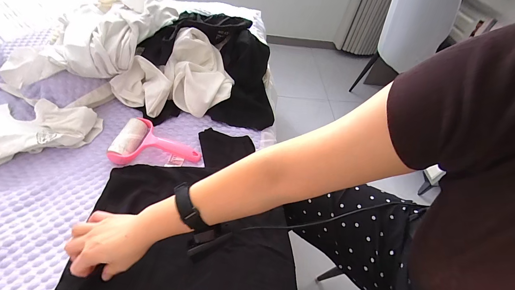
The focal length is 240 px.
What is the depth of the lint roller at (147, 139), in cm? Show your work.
Edges: (106, 156), (200, 153)
Actual span ≈ 22.0 cm
Apparent span = √((200 − 106)² + (156 − 153)²) = 94 px
Depth = focal length × actual span / apparent span = 240 × 22.0 / 94 = 56.2 cm
